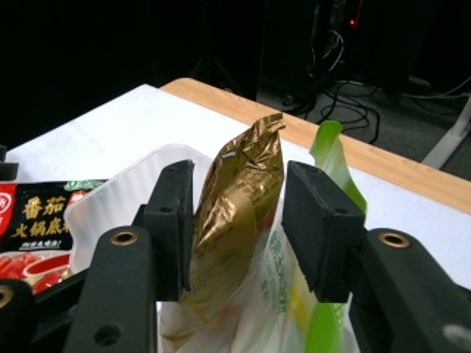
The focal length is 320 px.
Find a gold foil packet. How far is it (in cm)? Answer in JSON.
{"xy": [234, 215], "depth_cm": 12.2}
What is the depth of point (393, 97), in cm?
150.8
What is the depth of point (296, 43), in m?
1.532
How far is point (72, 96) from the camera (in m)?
1.143
